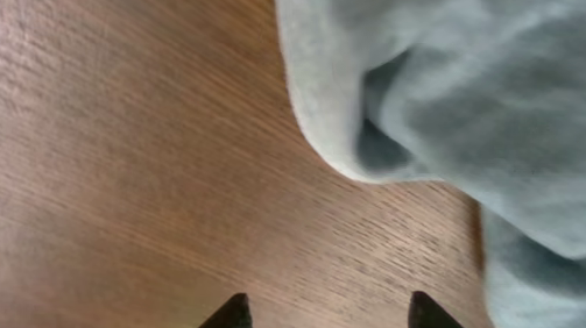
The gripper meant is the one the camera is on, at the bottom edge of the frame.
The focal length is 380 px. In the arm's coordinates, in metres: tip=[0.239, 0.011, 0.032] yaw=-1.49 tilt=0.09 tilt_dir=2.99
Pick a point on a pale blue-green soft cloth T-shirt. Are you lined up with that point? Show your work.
Pale blue-green soft cloth T-shirt: at (503, 80)
Where the gripper would land: (333, 205)
Offset right in the image ≈ 0.045 m
Offset up in the image ≈ 0.050 m
Image right, in the arm's axes = (cos(yaw), sin(yaw)) = (cos(-1.49), sin(-1.49)) = (0.081, -0.997)
Image up, in the arm's axes = (-sin(yaw), cos(yaw)) = (0.997, 0.081)
Move = offset right × image right + offset up × image up = 0.045 × (0.081, -0.997) + 0.050 × (0.997, 0.081) = (0.053, -0.041) m
New position = tip + move = (0.239, 0.011) + (0.053, -0.041) = (0.292, -0.030) m
Distance to move = √(0.053² + (-0.041)²) = 0.067 m
Lined up (within 0.02 m)? 0.067 ≥ 0.02, so no
